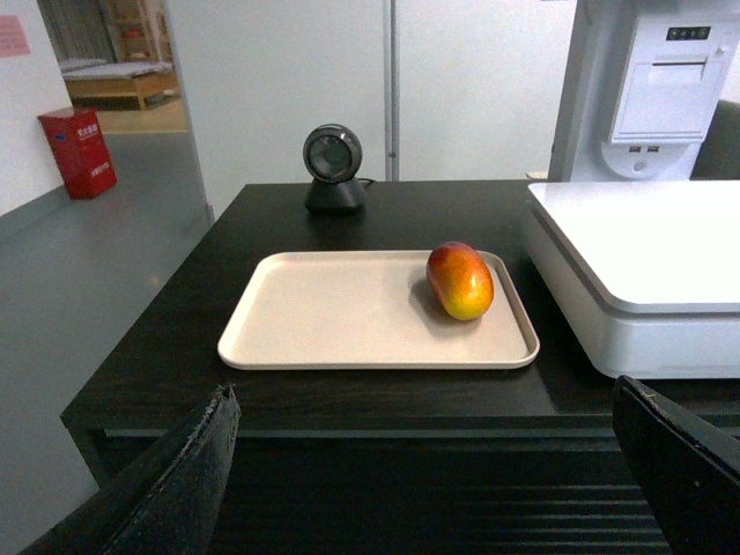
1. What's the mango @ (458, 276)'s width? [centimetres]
6.0 centimetres
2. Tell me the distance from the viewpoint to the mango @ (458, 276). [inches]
18.0 inches
